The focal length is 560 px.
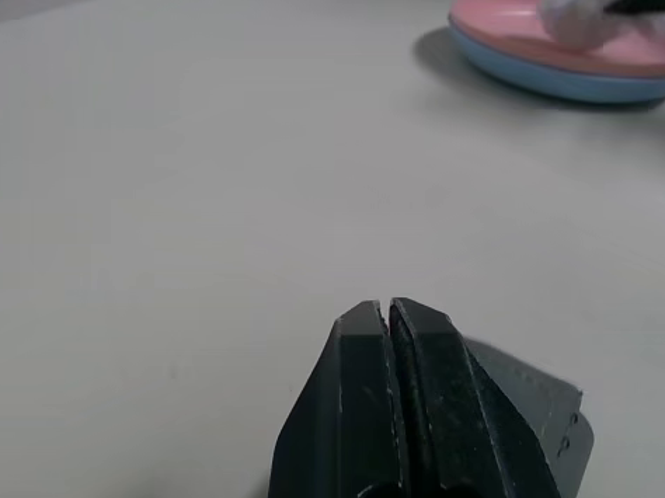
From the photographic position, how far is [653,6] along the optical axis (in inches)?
13.75

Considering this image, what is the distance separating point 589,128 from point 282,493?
0.34 meters

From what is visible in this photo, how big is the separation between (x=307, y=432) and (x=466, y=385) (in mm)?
21

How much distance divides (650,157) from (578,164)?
5.0 centimetres

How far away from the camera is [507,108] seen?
1.171 ft

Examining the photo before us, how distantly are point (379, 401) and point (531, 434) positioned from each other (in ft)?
0.06

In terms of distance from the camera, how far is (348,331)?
79mm

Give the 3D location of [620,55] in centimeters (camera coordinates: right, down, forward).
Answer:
(21.0, -14.1, 40.5)

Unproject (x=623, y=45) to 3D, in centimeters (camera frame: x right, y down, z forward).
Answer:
(21.2, -14.8, 40.5)

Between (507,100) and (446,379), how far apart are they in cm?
33.4

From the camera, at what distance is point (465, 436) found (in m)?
0.06

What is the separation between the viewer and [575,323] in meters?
0.21

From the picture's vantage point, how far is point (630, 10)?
14.17 inches

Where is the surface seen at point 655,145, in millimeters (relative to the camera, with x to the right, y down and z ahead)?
(194, -62, 331)

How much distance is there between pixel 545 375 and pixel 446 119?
0.22m

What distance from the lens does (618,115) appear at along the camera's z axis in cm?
35.9

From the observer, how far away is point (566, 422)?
133 mm

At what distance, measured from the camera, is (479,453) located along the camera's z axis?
0.197 ft
